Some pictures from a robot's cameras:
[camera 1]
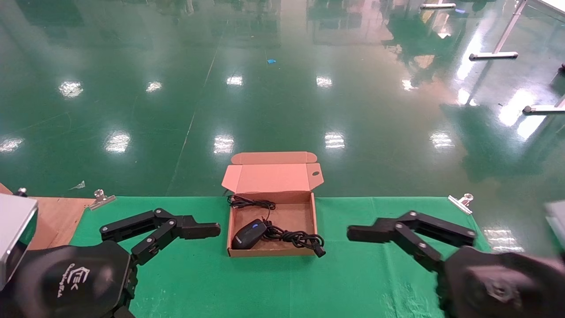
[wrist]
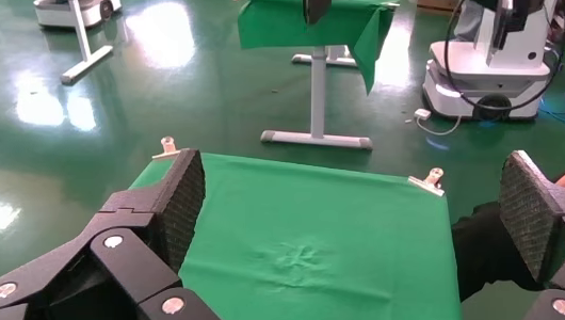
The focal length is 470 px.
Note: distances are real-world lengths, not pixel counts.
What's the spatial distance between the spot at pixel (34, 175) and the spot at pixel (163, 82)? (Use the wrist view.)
0.99m

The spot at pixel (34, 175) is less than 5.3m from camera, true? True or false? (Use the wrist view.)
True

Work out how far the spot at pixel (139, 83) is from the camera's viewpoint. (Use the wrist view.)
2.93m

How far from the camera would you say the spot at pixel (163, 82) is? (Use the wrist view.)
2.93m

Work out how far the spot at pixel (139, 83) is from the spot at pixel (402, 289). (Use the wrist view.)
2.57m

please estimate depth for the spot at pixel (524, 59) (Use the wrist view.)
2.41m

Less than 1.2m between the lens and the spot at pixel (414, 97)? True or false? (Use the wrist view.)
False

